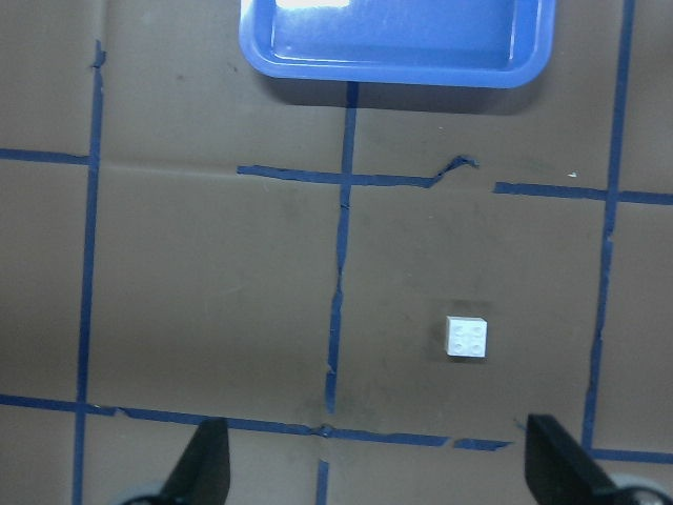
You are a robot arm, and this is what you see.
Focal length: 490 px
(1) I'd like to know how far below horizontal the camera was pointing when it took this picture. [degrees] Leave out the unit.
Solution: 86
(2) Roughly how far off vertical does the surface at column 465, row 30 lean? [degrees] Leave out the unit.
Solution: 89
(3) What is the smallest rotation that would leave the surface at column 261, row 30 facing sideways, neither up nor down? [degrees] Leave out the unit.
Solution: 19
